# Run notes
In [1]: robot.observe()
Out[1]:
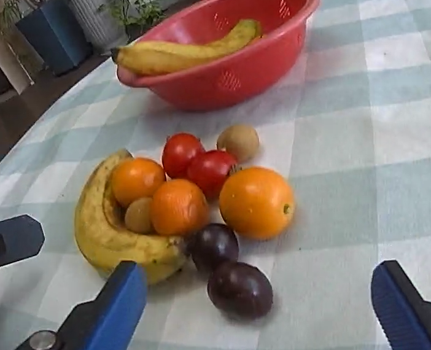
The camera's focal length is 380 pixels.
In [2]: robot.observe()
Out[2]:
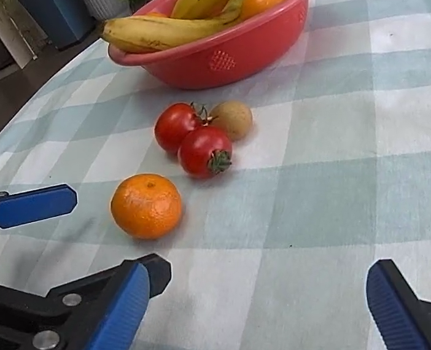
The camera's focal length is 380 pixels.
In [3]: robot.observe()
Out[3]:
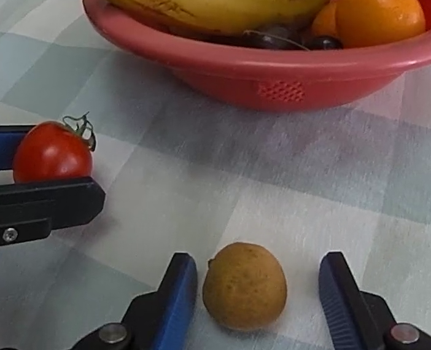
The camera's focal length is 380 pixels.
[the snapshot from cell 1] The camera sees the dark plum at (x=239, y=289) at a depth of 158mm.
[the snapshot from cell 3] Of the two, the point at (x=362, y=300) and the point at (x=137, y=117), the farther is the point at (x=137, y=117).
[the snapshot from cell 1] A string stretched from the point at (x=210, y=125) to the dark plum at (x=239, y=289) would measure 166mm.
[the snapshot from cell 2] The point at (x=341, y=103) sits 220mm from the camera.
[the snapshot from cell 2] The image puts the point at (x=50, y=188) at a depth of 220mm.
